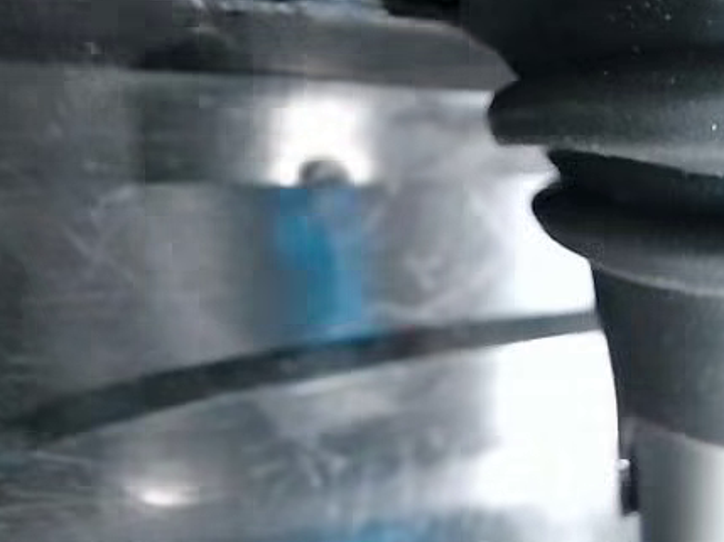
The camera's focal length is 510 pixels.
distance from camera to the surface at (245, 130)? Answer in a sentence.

Relative to the camera, the surface at (245, 130) sits at a depth of 9.7 centimetres.

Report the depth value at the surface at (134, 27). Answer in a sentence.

The camera sees the surface at (134, 27) at a depth of 8.1 centimetres.

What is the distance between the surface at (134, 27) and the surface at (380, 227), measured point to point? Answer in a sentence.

Going straight from the surface at (134, 27) to the surface at (380, 227) covers 5.3 centimetres.

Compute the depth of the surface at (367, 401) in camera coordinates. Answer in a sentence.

The surface at (367, 401) is at a depth of 12.3 centimetres.

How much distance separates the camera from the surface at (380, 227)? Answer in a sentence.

Seen from the camera, the surface at (380, 227) lies at a depth of 10.6 centimetres.

